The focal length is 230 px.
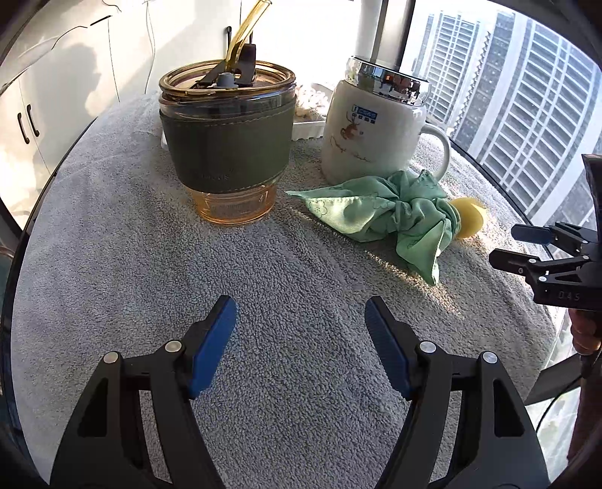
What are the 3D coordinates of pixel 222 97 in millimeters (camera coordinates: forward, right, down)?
(91, -37, -69)

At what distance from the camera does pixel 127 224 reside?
16.5 centimetres

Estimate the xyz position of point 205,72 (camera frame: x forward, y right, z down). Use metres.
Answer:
(0.120, -0.065, -0.117)

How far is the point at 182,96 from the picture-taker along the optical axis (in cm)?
9.0

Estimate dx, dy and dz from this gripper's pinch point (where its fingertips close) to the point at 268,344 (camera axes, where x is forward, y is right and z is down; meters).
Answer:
(-0.005, -0.017, 0.026)

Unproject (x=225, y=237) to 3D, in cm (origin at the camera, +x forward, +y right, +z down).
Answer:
(16.8, -5.5, -0.3)

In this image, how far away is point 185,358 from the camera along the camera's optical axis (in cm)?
6.8

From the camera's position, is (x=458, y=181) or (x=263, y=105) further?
(x=458, y=181)

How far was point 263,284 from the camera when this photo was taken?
0.15 meters

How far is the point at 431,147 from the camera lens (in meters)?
0.31

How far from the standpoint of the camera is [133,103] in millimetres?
373

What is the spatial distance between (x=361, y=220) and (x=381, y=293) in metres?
0.05

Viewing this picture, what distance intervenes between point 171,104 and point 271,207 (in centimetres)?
11.2

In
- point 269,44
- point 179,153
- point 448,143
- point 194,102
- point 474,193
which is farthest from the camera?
point 269,44

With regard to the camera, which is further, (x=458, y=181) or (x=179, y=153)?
(x=458, y=181)

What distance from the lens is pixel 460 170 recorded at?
282mm

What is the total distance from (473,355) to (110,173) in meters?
0.41

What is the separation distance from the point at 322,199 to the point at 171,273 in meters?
0.12

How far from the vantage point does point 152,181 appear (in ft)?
0.66

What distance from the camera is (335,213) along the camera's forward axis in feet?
0.55

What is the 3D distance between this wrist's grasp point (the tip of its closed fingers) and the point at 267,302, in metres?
0.02

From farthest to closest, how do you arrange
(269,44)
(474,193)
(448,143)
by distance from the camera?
(269,44) → (474,193) → (448,143)

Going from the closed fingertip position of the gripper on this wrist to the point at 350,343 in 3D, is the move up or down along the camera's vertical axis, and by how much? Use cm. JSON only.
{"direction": "down", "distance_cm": 2.7}

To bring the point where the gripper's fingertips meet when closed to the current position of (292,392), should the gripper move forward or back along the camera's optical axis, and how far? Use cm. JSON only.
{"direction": "back", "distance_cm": 2.2}

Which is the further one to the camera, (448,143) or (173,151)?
(448,143)

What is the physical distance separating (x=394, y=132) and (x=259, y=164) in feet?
0.35

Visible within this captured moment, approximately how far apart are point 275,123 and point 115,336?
0.556 feet
